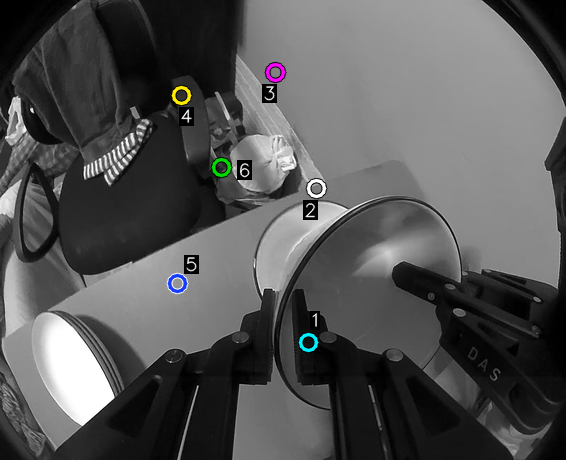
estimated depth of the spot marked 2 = 27.8 centimeters
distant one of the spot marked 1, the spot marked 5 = the spot marked 5
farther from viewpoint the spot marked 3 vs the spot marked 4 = the spot marked 3
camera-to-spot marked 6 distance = 69.7 centimeters
